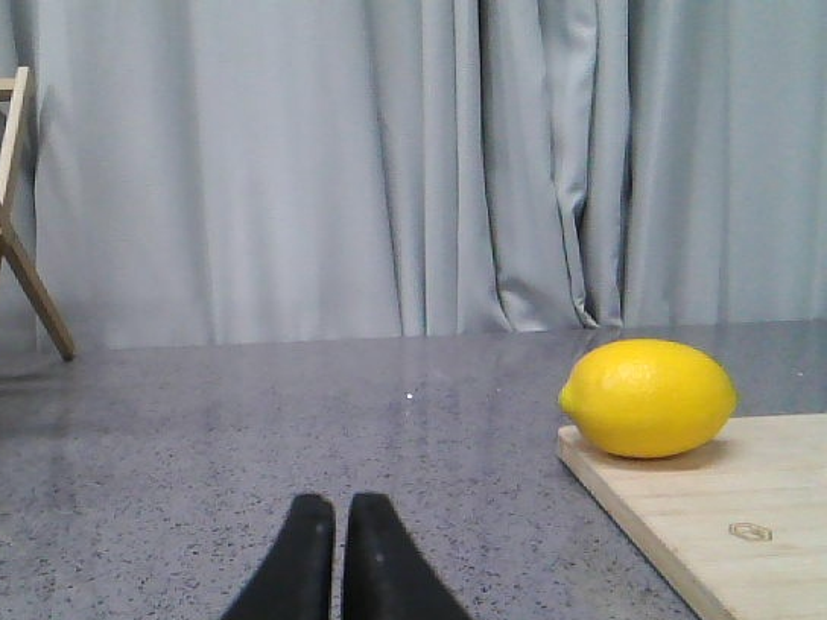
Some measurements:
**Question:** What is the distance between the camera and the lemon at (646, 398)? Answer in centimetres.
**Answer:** Roughly 38 centimetres

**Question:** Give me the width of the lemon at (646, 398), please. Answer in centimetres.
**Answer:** Roughly 6 centimetres

